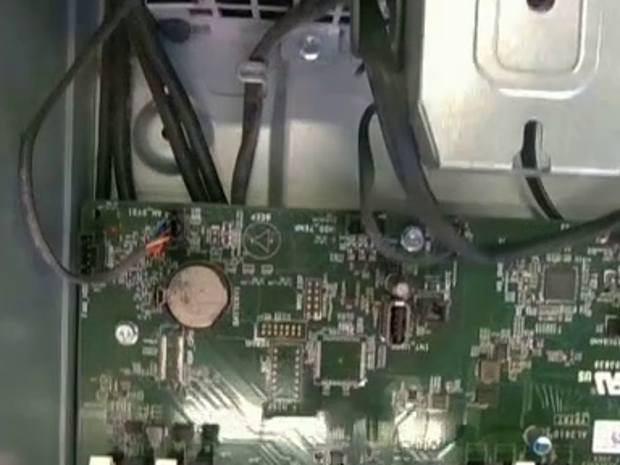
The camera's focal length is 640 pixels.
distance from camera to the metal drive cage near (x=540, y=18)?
5.3 inches.
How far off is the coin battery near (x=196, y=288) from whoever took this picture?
8.3 inches.
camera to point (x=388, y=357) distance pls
8.7 inches.
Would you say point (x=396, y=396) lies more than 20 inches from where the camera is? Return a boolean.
False
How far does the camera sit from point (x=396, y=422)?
8.7 inches.
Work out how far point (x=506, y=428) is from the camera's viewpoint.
8.8 inches.
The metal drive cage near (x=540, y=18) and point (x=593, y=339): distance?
5.2 inches.
